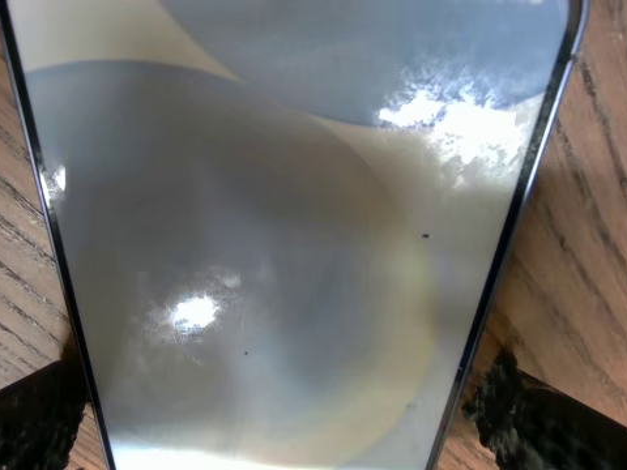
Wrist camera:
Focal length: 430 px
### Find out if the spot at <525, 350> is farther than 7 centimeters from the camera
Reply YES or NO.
YES

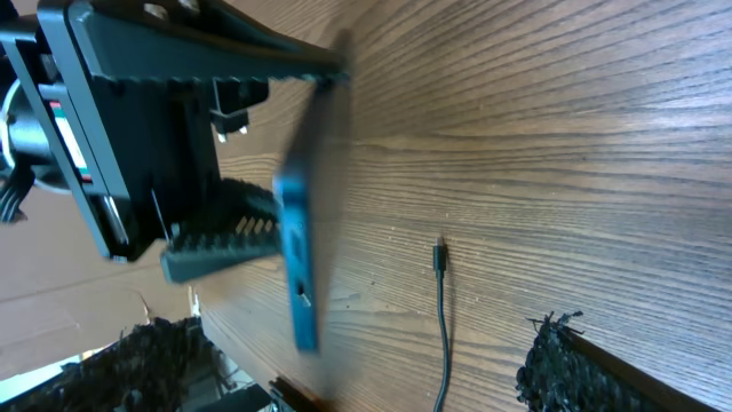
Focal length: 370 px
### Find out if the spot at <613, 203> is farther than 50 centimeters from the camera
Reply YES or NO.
NO

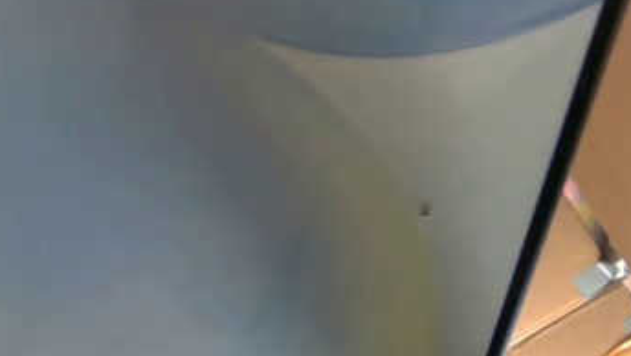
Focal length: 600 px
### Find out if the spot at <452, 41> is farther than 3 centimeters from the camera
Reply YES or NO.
YES

